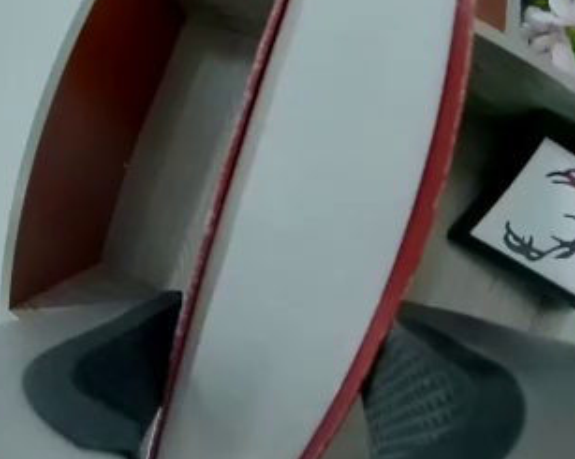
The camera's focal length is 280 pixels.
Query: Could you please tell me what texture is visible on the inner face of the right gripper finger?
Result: It has a crisscross, grid-like texture.
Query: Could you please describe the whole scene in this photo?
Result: Two dark gripper fingers are on either side of a pale object with red edges, which looks like a thick book seen edge-on. Behind it are shelf compartments, including one with a reddish-brown side on the left. A dark-framed picture sits on the right, with some pale flowers in the top right corner.
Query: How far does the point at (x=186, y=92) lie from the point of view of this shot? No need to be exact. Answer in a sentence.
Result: That's 26 cm.
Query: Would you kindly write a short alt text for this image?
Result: A gripper holds a red-edged, pale object in front of shelving.
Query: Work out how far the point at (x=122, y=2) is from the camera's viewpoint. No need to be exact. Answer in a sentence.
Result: It's about 15 cm away.
